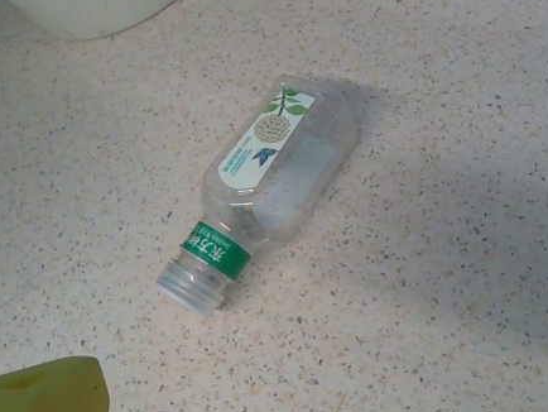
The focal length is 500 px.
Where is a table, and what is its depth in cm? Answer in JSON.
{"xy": [504, 269], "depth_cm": 29.3}
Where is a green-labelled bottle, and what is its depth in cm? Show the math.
Location: (267, 186)
Opposite edges: (183, 303), (329, 85)
Size in pixels = sqrt((329 - 183)**2 + (303 - 85)**2) = 262 px
Actual size ~ 16.7 cm
Distance = focal length * actual size / size in pixels = 500 * 16.7 / 262 = 31.9 cm
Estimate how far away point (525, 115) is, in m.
0.34
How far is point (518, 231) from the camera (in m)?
0.30
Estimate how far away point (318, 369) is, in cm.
29.0
